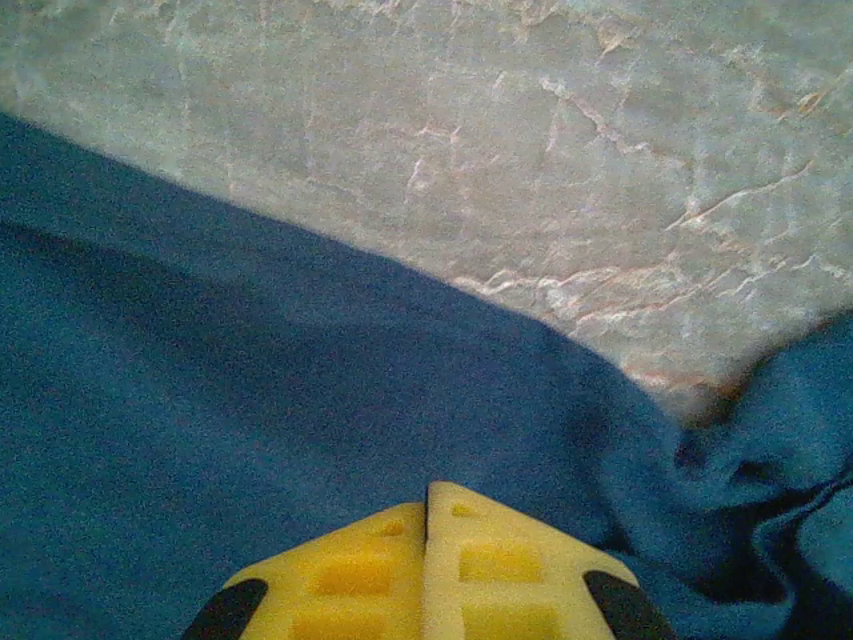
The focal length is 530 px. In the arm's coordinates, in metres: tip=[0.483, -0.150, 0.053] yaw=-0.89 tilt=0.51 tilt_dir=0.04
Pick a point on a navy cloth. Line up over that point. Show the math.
Navy cloth: at (232, 383)
Going straight down, the gripper lands at: (384, 460)
Gap right in the picture ≈ -0.033 m
Gap up in the picture ≈ 0.021 m
Picture right, in the arm's axes = (cos(yaw), sin(yaw)) = (cos(-0.89), sin(-0.89)) = (0.629, -0.777)
Picture up, in the arm's axes = (-sin(yaw), cos(yaw)) = (0.777, 0.629)
Move = gap right · picture right + gap up · picture up = -0.033 · (0.629, -0.777) + 0.021 · (0.777, 0.629) = (-0.004, 0.039) m
New position = tip + move = (0.483, -0.150) + (-0.004, 0.039) = (0.479, -0.111) m
Distance to move = √((-0.004)² + 0.039²) = 0.039 m
Lined up to begin with (within 0.02 m)? 0.039 ≥ 0.02, so no
